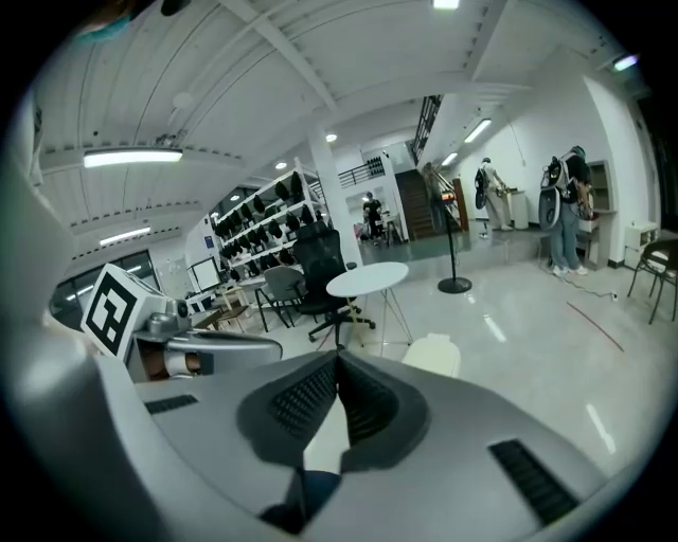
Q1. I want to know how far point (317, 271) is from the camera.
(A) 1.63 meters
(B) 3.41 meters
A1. (A) 1.63 meters

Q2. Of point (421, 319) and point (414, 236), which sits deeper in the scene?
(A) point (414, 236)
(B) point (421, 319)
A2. (A) point (414, 236)

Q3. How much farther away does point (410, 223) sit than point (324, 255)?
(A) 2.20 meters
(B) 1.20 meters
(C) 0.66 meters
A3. (A) 2.20 meters

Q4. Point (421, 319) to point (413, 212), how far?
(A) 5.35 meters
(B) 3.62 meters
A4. (B) 3.62 meters

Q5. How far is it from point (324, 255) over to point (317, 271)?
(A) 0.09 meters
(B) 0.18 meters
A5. (B) 0.18 meters

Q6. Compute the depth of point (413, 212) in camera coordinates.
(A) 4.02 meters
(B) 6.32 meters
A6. (A) 4.02 meters

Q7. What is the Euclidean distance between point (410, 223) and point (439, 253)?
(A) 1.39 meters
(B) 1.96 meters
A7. (B) 1.96 meters

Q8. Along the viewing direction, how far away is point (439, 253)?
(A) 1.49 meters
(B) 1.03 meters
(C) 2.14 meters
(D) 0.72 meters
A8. (C) 2.14 meters

